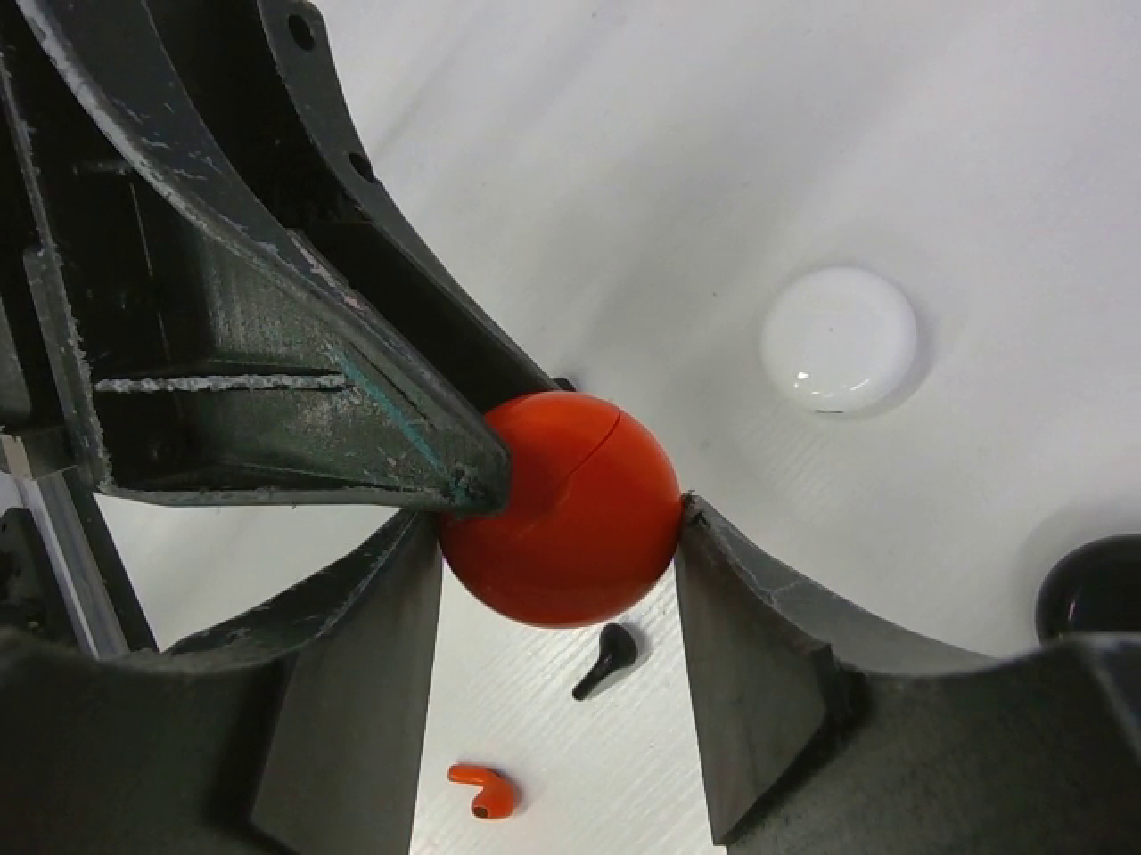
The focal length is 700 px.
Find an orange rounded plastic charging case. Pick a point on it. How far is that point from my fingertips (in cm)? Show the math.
Where the fingertips would meet: pixel (561, 508), depth ~ 14.9 cm
Orange rounded plastic charging case: pixel (583, 538), depth ~ 12.8 cm
Ahead = object depth - fingertip depth = 12.8 - 14.9 = -2.1 cm
Right of the fingertips ~ 0.4 cm
Down from the fingertips ~ 0.3 cm
Straight-line distance = sqrt(ahead**2 + right**2 + down**2) = sqrt((-2.1)**2 + 0.4**2 + 0.3**2) = 2.2 cm
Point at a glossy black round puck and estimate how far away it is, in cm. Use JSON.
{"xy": [1091, 595], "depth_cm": 18.0}
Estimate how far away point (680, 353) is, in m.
0.268
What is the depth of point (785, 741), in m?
0.075
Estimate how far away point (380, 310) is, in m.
0.150
